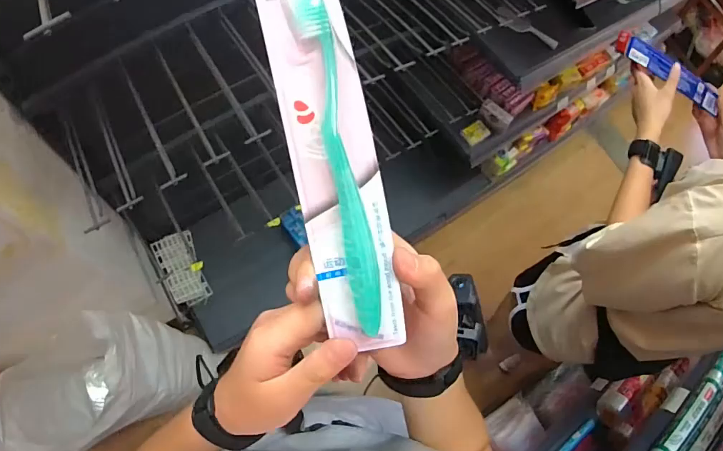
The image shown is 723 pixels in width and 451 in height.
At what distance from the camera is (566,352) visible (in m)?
0.70

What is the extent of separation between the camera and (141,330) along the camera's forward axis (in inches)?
34.92

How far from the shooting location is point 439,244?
5.028 feet

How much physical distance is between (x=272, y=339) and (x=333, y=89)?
5.08 inches

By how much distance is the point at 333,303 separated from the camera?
219 millimetres

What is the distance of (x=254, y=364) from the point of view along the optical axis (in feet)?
0.74

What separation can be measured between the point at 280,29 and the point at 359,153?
0.236ft

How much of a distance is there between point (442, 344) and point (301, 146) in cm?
14.6

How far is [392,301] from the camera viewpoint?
22.1 centimetres

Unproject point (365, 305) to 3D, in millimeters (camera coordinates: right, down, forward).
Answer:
(3, 39, 212)

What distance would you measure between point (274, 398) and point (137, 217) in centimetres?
108.2

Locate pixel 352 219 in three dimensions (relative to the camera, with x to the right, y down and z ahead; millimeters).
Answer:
(-4, -3, 203)

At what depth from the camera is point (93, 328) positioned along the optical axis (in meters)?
0.68

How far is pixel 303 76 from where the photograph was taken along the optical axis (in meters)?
0.20

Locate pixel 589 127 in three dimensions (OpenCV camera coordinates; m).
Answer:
(1.100, -0.433, 1.834)

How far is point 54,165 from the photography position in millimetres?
609
